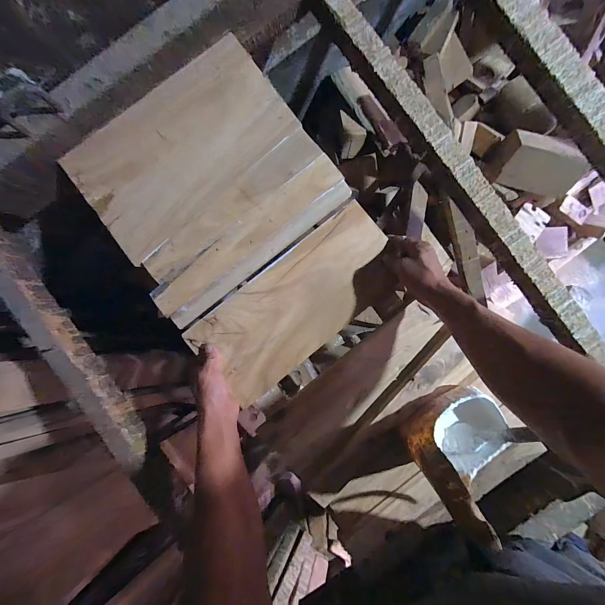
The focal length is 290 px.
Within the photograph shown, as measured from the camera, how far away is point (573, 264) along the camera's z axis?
4.118 ft

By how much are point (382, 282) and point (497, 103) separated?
3.458 ft

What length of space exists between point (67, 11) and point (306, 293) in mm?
552

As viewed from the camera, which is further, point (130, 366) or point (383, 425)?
point (130, 366)

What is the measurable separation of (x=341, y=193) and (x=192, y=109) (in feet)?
1.01

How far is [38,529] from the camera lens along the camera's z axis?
24.86 inches

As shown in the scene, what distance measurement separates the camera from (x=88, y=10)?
0.44 m

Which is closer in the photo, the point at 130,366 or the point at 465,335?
the point at 465,335

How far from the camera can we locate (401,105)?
0.53 m

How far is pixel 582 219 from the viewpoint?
1147mm

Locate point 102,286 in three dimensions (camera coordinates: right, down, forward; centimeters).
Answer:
(-61.4, -4.9, 88.2)

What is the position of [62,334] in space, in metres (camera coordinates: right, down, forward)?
(-0.413, 0.056, 0.494)

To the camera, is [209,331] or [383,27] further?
[383,27]

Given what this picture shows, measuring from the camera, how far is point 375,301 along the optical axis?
1.797ft

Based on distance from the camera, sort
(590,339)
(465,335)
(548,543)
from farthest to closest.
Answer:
(590,339) → (548,543) → (465,335)

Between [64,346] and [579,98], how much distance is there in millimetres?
1012

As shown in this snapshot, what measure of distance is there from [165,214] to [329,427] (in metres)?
0.49

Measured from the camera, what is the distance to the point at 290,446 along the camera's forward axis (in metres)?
0.53

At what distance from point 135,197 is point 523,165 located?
48.49 inches

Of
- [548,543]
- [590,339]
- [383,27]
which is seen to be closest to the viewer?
[548,543]

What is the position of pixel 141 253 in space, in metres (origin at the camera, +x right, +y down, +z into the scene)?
(-0.293, -0.089, 0.522)

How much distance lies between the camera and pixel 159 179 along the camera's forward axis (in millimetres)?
528

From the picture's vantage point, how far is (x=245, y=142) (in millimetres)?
511
